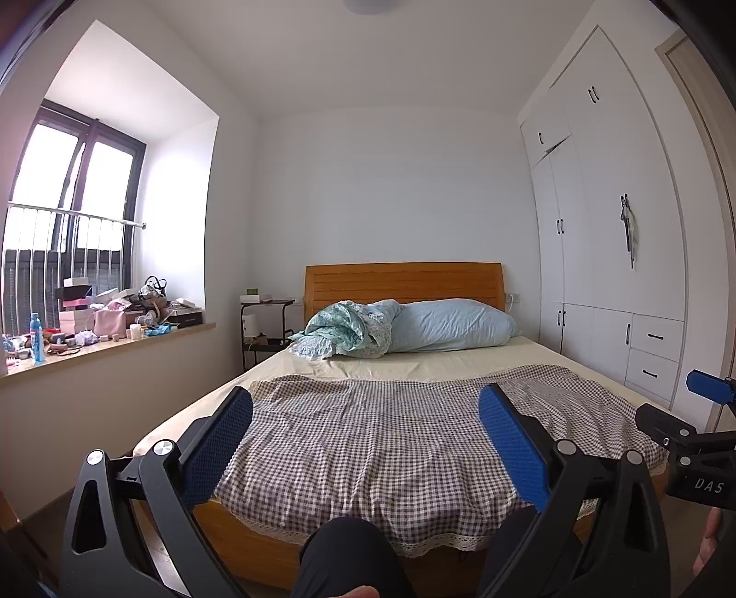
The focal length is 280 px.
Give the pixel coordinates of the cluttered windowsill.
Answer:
(110,322)

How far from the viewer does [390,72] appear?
183.6 centimetres

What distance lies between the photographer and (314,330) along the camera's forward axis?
1.71m

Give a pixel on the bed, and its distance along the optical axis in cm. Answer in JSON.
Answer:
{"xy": [414, 363], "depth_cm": 151.4}

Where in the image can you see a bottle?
[36, 337]

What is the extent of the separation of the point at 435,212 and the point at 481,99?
4.510 feet

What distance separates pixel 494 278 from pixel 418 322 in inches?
41.16

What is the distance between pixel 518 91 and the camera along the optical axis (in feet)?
5.86

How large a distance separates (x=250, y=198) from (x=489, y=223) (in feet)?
7.59

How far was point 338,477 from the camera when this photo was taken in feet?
1.76

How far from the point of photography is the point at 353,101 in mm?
2329

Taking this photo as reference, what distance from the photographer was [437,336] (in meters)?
1.70

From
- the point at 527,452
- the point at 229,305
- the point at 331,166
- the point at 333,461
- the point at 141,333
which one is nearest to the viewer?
the point at 527,452

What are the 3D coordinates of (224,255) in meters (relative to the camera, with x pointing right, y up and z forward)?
(-1.153, 0.448, 2.121)

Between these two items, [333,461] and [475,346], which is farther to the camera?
[475,346]

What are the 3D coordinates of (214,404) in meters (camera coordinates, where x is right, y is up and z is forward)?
(-0.549, -0.349, 0.898)

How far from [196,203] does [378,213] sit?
157.1cm

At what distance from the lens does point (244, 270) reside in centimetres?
244.1

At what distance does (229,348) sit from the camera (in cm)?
215.4

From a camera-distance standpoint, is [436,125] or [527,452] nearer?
[527,452]
